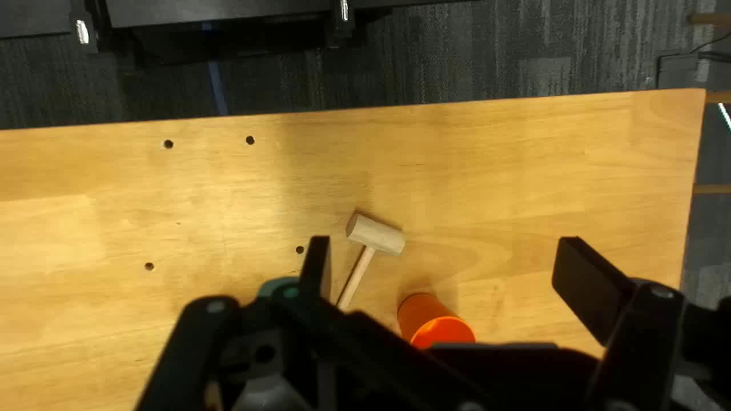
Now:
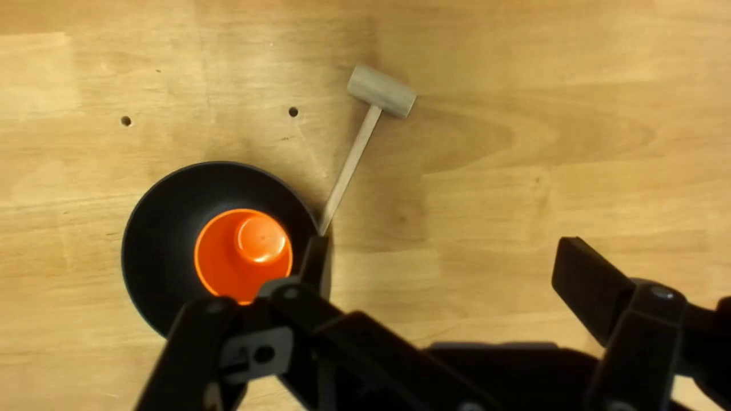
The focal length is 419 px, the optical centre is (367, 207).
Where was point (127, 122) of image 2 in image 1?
[150, 267]
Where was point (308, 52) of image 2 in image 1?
[312, 201]
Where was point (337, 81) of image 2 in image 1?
[336, 223]
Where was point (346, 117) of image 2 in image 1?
[344, 251]
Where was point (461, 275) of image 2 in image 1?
hidden
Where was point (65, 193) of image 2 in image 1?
[94, 330]
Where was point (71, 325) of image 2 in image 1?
out of view
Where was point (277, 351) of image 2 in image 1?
on the gripper
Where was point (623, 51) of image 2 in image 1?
[561, 190]
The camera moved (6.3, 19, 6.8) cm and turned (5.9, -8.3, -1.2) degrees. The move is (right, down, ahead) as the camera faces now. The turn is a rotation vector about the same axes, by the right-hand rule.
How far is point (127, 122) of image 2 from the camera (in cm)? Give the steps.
In image 1: (150, 267)
Lens distortion: small
Corrected for the turn = (150, 267) rotated by (-5.9, 8.3, 1.2) degrees = (217, 303)
Shift in y = 303 - 122 = 181 px
Pixels from centre = 303 - 207 = 96 px
Depth = (focal length * move down - pixels from centre * move ahead) / shift = (419 * 19 - 96 * 6.8) / 181 = (7961 - 652.8) / 181 = 7308.2 / 181 = 40.4 cm
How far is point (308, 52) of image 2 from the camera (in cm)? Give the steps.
In image 1: (312, 201)
Lens distortion: small
Corrected for the turn = (312, 201) rotated by (-5.9, 8.3, 1.2) degrees = (373, 244)
Shift in y = 244 - 52 = 192 px
Pixels from centre = 244 - 207 = 37 px
Depth = (focal length * move down - pixels from centre * move ahead) / shift = (419 * 19 - 37 * 6.8) / 192 = (7961 - 251.6) / 192 = 7709.4 / 192 = 40.2 cm
